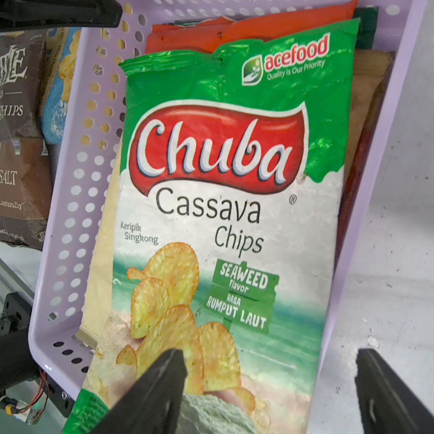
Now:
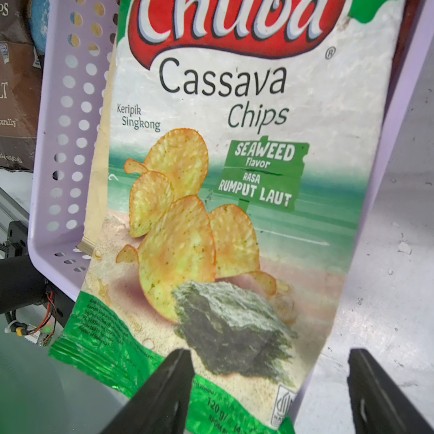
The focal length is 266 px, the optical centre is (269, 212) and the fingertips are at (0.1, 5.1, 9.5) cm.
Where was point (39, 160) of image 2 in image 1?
[45, 259]
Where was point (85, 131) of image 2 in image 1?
[88, 227]
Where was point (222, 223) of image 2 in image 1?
[209, 339]
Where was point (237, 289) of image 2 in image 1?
[222, 403]
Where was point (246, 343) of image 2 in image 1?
out of view
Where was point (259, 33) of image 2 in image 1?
[237, 170]
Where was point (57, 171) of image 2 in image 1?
[61, 266]
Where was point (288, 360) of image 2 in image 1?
out of view
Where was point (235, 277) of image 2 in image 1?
[220, 391]
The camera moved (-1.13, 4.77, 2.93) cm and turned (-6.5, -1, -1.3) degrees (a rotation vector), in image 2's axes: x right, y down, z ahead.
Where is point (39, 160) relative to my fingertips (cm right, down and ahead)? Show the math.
Match in image 1: (45, 259)
Lens distortion: small, but non-square pixels can throw off triangulation
Estimated depth ≈ 21.6 cm
Right of the camera ≈ -18.8 cm
Down from the camera ≈ -3.9 cm
From the fingertips = (right, down, depth) − fingertips = (-18.8, -3.9, 21.6) − (0.1, 5.1, 9.5) = (-18.9, -9.0, 12.1) cm
Would closing now pinch that exact spot? no
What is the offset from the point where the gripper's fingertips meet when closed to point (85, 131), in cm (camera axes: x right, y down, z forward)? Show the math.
Match in image 1: (88, 227)
Lens distortion: small, but non-square pixels can throw off triangulation
Estimated depth ≈ 23.1 cm
Right of the camera ≈ -16.0 cm
Down from the camera ≈ -6.6 cm
From the fingertips = (right, down, depth) − fingertips = (-16.0, -6.6, 23.1) − (0.1, 5.1, 9.5) = (-16.1, -11.7, 13.6) cm
Would closing now pinch that exact spot? no
